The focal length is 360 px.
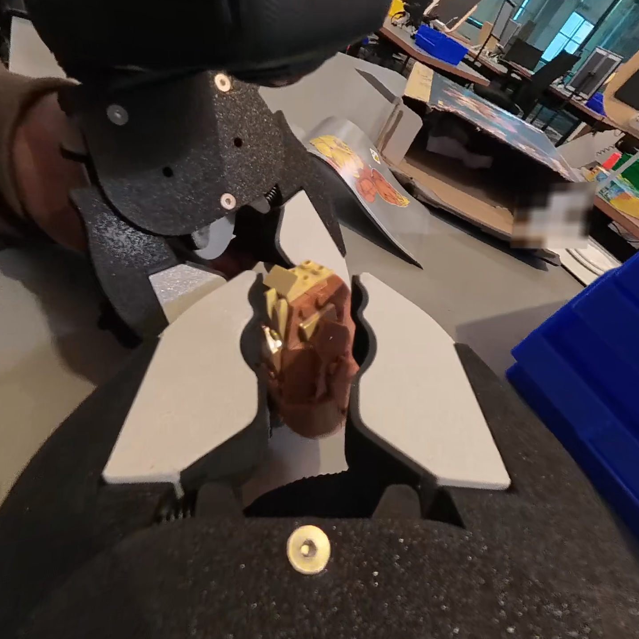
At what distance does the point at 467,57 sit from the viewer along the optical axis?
3.77m

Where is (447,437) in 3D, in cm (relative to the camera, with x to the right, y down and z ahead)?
(2.5, 2.3, 7.2)

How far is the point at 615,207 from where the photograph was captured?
1465 millimetres

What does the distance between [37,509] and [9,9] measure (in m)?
0.53

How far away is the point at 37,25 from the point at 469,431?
160 millimetres

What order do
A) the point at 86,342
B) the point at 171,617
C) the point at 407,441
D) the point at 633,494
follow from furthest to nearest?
the point at 633,494, the point at 86,342, the point at 407,441, the point at 171,617

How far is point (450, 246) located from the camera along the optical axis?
38.6 cm

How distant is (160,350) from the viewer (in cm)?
8.8

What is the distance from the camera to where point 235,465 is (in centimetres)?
7.2

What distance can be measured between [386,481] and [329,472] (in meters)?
0.12

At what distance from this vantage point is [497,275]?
1.266ft

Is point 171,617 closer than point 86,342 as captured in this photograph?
Yes

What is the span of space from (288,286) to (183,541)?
9.3cm

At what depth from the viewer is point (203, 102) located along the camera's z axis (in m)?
0.12

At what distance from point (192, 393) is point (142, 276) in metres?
0.06

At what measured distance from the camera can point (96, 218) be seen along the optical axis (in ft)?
0.36

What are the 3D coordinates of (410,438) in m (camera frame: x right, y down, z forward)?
(0.018, 0.023, 0.072)

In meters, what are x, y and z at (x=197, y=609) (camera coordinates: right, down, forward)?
(-0.015, 0.035, 0.046)

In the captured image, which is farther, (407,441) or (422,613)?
(407,441)

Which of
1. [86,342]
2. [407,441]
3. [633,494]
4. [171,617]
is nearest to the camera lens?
[171,617]

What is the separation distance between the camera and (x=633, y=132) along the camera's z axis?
1.583 ft

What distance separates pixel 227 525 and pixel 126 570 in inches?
0.53
